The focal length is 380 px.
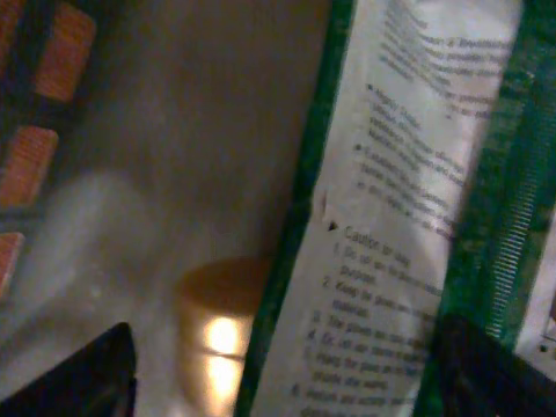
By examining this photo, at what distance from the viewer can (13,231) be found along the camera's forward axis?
0.120 meters

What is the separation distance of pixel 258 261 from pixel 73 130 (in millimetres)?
75

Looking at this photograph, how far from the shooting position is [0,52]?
9.4cm

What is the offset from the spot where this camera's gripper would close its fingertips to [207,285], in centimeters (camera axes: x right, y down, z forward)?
(-2.3, -0.7, 3.5)

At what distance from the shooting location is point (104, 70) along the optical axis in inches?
4.84

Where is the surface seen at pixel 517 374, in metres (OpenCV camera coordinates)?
(0.042, 0.029, 0.065)

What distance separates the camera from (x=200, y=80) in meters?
0.126

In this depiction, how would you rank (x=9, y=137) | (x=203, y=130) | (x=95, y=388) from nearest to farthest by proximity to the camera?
(x=95, y=388), (x=9, y=137), (x=203, y=130)

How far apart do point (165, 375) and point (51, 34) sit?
4.68 inches

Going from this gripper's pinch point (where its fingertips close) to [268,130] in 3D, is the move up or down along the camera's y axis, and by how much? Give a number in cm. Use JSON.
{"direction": "up", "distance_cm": 6.0}

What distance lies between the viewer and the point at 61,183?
0.422 feet

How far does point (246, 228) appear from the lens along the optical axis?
0.129 metres

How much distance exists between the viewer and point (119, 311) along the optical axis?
0.463ft

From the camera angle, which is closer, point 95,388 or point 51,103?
point 95,388

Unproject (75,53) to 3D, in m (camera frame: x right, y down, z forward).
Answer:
(-0.061, -0.047, 0.112)

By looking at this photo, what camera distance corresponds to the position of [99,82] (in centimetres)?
12.3

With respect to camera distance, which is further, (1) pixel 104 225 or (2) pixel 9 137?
(1) pixel 104 225

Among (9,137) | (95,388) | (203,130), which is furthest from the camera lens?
(203,130)

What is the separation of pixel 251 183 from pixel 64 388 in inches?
3.11

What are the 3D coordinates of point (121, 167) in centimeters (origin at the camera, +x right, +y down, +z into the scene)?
(-5.6, -1.5, 13.3)

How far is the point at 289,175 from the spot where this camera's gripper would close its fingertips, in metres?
0.054

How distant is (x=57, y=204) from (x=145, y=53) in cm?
6.0

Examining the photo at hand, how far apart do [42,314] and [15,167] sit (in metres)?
0.062

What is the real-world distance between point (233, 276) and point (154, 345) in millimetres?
43

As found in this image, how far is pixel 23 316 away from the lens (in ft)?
0.455

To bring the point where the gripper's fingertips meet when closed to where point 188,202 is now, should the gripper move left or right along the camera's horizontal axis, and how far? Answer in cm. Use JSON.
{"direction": "left", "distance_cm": 3.0}
